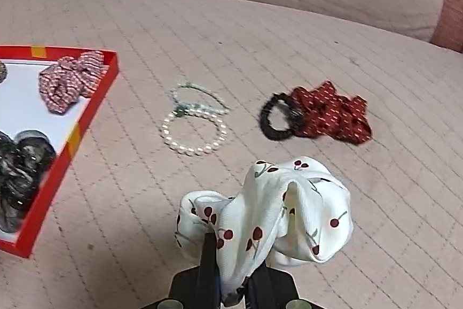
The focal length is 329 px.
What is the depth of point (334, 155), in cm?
34.3
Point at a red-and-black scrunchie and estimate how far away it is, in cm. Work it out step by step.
Position in the image: (317, 112)
Endpoints: (261, 108), (366, 113)
Span in pixels = sqrt((366 - 261)^2 + (113 - 108)^2) = 105 px
Physical span ≈ 12.0 cm
Depth = focal length * physical span / span in pixels = 329 * 12.0 / 105 = 37.6 cm
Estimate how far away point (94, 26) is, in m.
0.469
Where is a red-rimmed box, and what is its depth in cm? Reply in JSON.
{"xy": [41, 208], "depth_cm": 25.0}
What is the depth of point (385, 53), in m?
0.491
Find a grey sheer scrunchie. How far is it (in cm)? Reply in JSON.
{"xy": [4, 168], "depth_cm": 22.9}
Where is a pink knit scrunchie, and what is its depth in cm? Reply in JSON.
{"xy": [69, 80], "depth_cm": 32.8}
